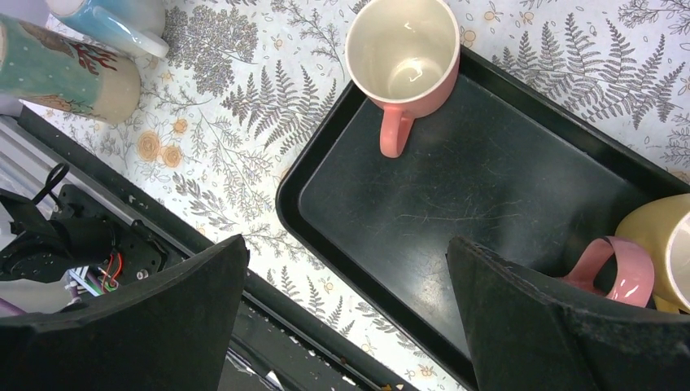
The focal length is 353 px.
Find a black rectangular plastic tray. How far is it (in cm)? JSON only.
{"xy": [489, 195], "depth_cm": 32.8}
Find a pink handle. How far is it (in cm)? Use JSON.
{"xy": [634, 272], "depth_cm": 20.3}
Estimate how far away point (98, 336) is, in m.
0.062
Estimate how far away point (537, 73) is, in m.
0.315
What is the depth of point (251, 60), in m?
0.404
